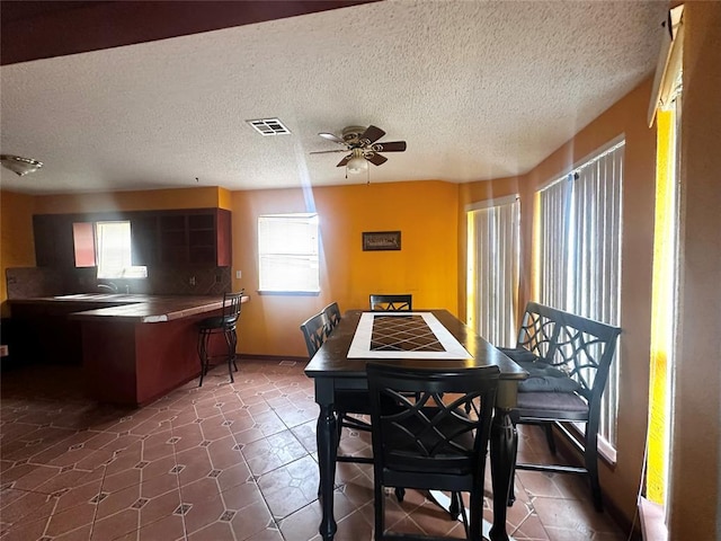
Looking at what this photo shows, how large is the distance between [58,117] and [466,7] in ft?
8.45

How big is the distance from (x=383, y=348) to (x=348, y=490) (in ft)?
2.92

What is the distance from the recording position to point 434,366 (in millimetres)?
1458

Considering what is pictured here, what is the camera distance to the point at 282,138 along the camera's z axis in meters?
2.39

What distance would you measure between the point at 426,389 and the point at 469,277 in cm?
298

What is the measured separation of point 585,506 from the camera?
1.68 metres

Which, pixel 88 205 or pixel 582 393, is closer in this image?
pixel 582 393

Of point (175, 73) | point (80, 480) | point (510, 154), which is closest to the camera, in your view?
point (175, 73)

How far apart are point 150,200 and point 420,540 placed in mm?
4733

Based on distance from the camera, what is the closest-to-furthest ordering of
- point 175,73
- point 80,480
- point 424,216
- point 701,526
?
point 701,526, point 175,73, point 80,480, point 424,216

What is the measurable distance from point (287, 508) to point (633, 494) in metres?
1.81

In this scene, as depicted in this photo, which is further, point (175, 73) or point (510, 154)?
point (510, 154)

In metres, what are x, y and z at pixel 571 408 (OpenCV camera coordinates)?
(1.19, 0.78, 1.69)

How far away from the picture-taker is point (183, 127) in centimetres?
219

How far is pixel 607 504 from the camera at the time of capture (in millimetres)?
1674

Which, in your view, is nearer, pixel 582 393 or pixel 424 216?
pixel 582 393

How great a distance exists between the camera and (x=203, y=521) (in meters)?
1.58

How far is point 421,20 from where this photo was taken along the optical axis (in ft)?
3.96

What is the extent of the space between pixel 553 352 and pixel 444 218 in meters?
2.12

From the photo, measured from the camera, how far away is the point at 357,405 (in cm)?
179

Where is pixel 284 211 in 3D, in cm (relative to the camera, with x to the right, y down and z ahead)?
(-105, -82, 414)

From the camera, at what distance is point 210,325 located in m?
3.35

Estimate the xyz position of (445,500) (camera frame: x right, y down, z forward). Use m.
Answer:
(0.48, 1.31, 1.71)
